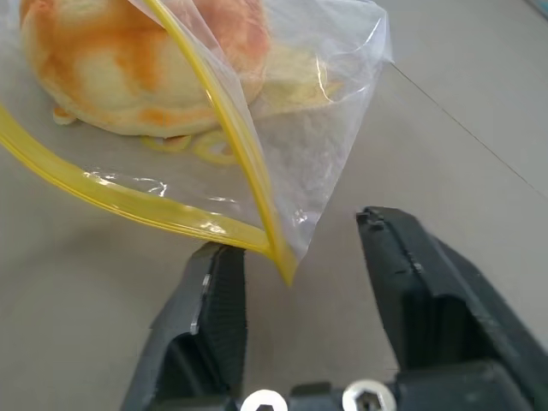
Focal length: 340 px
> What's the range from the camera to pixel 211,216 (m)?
0.096 meters
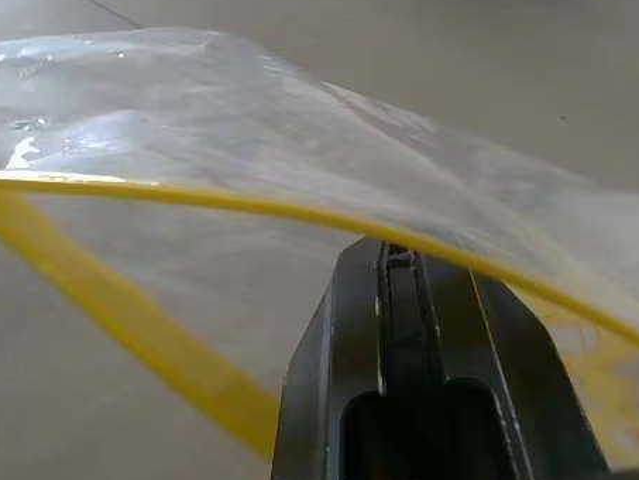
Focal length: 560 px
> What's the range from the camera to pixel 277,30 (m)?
0.317 meters
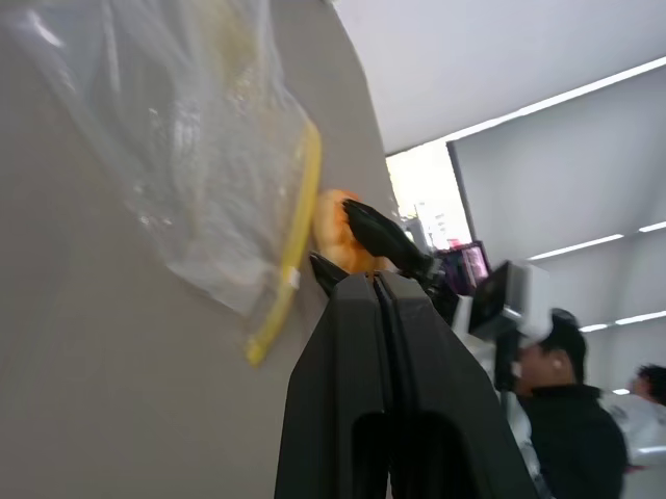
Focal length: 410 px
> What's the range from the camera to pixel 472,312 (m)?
0.281 meters
